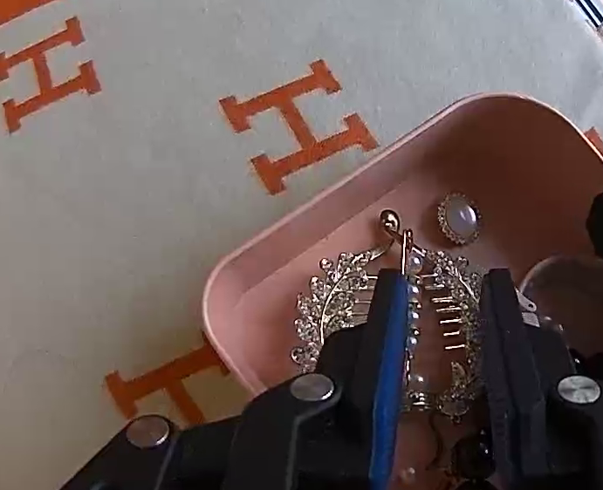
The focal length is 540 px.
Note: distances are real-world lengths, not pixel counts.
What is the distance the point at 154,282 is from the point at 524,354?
0.13 m

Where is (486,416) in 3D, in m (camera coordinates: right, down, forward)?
(0.054, 0.055, 0.154)

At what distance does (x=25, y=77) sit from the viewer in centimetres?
20.6

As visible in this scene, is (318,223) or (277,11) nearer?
(318,223)

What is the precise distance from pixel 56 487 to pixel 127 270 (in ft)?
0.28

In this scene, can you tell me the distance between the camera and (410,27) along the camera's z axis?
214 mm

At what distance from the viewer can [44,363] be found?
17.8 cm

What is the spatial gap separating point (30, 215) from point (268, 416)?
0.15 metres

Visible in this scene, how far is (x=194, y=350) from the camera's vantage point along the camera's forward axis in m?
0.18

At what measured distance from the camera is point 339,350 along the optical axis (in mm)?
97

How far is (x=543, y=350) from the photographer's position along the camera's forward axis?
8.8 cm

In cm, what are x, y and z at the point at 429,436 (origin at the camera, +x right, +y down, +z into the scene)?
(4.0, 6.6, 17.0)

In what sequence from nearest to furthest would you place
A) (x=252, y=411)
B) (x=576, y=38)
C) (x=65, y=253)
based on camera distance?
(x=252, y=411), (x=65, y=253), (x=576, y=38)

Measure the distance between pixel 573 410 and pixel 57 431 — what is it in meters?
0.17

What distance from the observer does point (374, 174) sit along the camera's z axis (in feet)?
0.52

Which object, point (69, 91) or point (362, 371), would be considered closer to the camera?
point (362, 371)

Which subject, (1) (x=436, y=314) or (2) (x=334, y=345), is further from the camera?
(1) (x=436, y=314)

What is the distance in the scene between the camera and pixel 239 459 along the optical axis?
0.07 m

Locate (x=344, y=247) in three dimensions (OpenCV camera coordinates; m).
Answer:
(0.015, 0.001, 0.186)

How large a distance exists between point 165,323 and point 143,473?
115mm

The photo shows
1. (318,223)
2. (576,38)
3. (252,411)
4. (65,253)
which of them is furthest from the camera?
(576,38)

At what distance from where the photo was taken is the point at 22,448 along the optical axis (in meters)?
0.17

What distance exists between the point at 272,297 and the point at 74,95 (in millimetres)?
117
